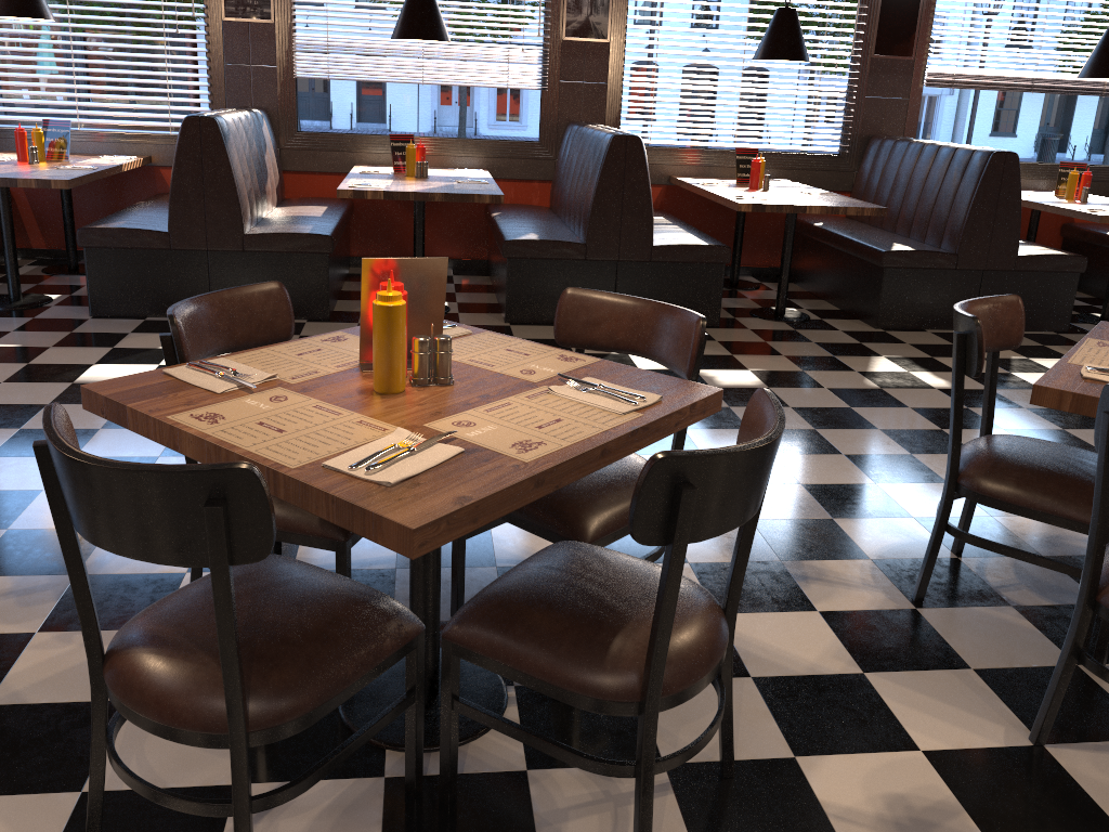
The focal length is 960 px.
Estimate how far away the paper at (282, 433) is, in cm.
179.8
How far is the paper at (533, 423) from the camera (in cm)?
188.4
